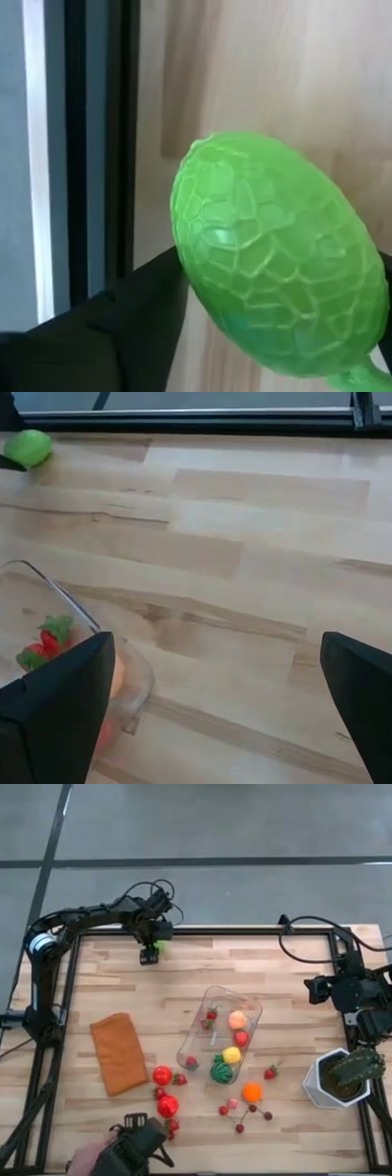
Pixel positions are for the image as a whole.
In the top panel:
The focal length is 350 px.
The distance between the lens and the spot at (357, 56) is 10.1 centimeters.
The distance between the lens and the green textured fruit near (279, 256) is 7.5 centimeters.
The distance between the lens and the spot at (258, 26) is 10.8 centimeters.
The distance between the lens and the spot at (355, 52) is 10.1 centimeters.
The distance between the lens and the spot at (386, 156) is 10.5 centimeters.
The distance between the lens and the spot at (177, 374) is 14.5 centimeters.
